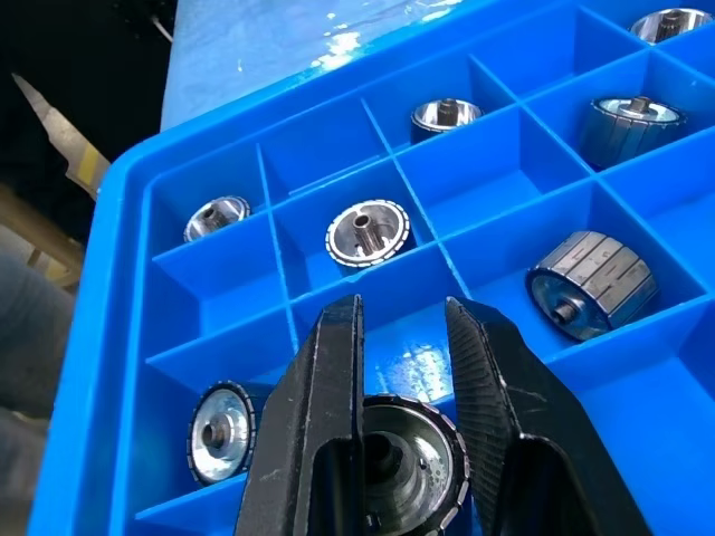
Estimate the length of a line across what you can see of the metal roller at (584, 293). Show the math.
Physical size ≈ 3.1 cm
Edge pixels: (553, 320), (633, 252)
Apparent size = √((633 - 553)² + (320 - 252)²) = 105 px
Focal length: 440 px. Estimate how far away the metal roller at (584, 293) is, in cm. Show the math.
Distance = focal length × physical size / apparent size = 440 × 3.1 / 105 = 13.0 cm
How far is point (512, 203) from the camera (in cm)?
17.6
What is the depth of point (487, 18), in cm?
18.4
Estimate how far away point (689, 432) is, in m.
0.118
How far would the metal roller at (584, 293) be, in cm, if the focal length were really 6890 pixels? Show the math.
Distance = focal length × physical size / apparent size = 6890 × 3.1 / 105 = 203.4 cm
